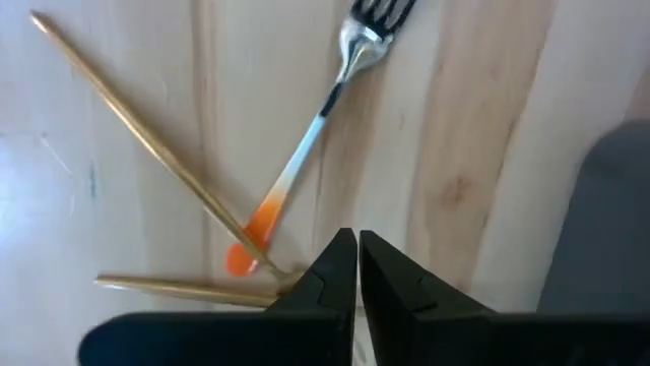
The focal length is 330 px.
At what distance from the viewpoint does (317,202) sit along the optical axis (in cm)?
16.1

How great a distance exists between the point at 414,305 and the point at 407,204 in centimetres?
10.4

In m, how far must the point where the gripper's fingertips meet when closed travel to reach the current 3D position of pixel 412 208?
0.061

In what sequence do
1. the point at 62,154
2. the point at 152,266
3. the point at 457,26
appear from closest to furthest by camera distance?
1. the point at 457,26
2. the point at 62,154
3. the point at 152,266

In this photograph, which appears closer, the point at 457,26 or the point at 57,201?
the point at 457,26

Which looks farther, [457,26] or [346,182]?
[346,182]

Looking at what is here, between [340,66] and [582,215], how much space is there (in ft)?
0.425

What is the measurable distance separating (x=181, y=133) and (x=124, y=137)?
2.7 cm

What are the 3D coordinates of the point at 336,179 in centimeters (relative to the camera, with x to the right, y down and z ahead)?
(0.4, -0.3, 15.6)

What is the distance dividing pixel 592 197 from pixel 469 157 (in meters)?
0.056

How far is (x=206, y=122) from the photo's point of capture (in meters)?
0.147

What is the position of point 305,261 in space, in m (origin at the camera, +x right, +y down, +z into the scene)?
(-0.012, 0.040, 0.173)

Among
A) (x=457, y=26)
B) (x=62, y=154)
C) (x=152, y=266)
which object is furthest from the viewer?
(x=152, y=266)

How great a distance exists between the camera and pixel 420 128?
147 millimetres

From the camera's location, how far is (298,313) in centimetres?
3.5

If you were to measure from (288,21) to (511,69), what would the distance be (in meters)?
0.094

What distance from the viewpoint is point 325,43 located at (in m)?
0.134

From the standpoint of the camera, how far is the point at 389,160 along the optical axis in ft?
0.499

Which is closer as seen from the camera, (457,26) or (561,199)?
(457,26)

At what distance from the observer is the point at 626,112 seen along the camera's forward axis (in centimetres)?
14.2

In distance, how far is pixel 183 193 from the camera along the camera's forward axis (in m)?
0.160

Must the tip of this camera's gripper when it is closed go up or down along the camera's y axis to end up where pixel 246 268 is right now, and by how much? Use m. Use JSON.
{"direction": "down", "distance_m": 0.025}

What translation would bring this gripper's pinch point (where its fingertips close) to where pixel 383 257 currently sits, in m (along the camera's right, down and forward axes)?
(0.004, -0.001, -0.027)

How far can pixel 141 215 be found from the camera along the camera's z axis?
0.164 m

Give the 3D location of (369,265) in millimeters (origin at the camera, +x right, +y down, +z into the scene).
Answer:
(11, 21, 87)

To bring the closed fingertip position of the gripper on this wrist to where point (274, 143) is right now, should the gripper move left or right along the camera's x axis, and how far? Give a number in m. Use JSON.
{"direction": "left", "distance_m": 0.034}

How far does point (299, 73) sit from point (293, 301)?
4.08 inches
